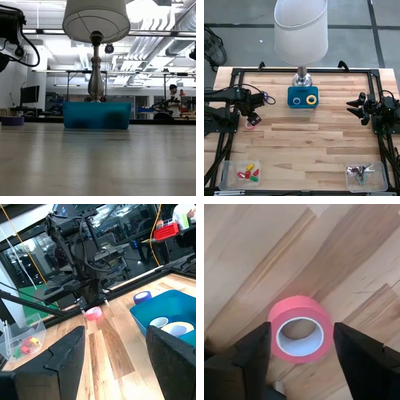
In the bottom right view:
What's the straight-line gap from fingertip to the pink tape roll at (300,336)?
That's about 79 mm.
